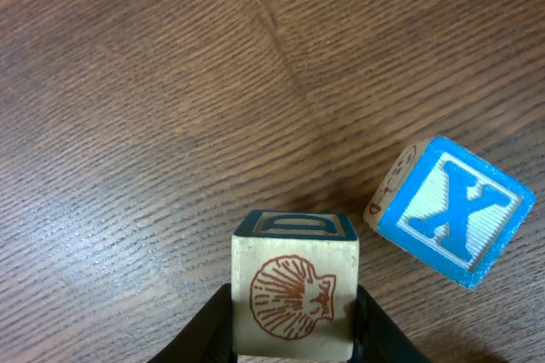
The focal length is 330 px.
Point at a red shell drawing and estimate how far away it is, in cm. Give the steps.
Location: (291, 292)
Opposite edges: (293, 255), (293, 339)
Apparent size = 339 − 255 = 84 px
Physical size ≈ 2.1 cm
Depth = focal length × physical size / apparent size = 330 × 2.1 / 84 = 8.2 cm
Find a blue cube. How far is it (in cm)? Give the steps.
Location: (448, 208)
Opposite edges: (417, 257), (479, 159)
Apparent size = √((479 − 417)² + (257 − 159)²) = 116 px
Physical size ≈ 2.9 cm
Depth = focal length × physical size / apparent size = 330 × 2.9 / 116 = 8.2 cm
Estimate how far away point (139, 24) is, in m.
0.122
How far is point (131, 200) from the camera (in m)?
0.123
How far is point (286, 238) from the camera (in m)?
0.076
